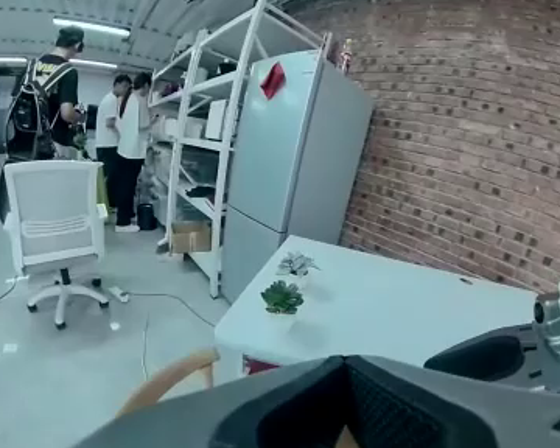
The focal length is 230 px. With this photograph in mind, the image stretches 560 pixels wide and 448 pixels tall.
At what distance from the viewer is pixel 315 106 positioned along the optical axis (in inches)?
39.57

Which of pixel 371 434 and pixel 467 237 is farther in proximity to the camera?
pixel 467 237

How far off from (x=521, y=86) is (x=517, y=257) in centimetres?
88.8

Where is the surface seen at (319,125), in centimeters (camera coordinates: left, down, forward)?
(-17.2, -47.0, 106.5)

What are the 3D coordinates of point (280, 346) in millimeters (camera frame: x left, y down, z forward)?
(6, 204, 369)

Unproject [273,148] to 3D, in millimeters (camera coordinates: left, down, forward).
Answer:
(41, -366, 1142)

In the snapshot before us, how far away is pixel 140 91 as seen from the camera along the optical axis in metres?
2.133

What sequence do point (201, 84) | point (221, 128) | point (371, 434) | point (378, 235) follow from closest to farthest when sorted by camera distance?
point (371, 434) < point (378, 235) < point (221, 128) < point (201, 84)

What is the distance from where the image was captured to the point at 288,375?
86 mm

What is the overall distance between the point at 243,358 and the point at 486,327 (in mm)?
635

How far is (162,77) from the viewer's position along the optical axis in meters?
2.953

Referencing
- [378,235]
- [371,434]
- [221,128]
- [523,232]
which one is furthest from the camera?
[221,128]

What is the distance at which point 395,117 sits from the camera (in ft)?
4.048

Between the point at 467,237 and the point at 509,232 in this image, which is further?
the point at 467,237

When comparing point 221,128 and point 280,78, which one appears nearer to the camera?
point 280,78

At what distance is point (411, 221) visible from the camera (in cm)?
119.5

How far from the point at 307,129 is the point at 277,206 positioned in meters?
0.376

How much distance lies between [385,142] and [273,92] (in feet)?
2.330

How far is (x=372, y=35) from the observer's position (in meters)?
1.309

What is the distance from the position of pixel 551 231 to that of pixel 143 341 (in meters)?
2.152

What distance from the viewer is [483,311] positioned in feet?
1.695

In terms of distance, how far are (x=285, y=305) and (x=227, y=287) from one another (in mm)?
1280

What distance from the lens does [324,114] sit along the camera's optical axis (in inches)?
41.72
